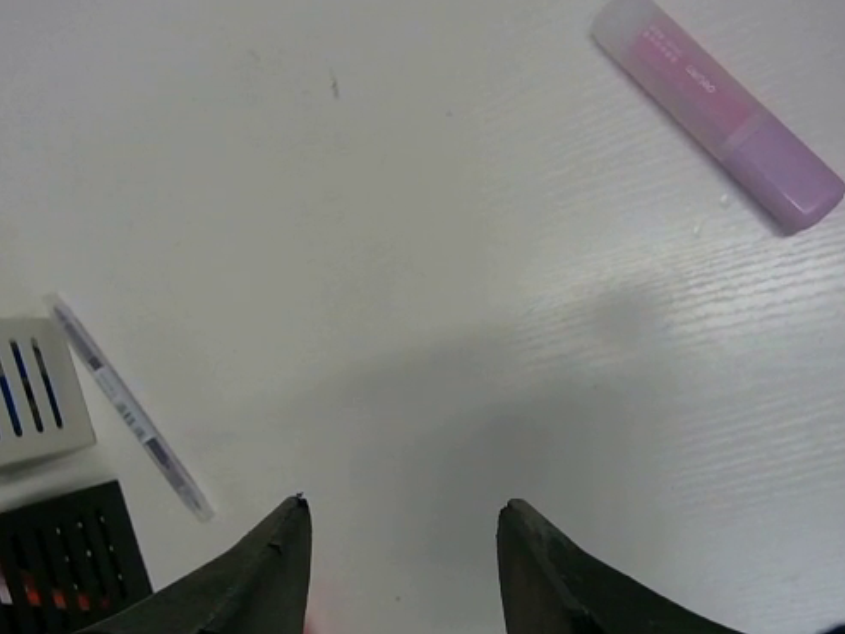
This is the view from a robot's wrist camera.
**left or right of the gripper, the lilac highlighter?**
right

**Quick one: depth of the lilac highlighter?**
approximately 252 mm

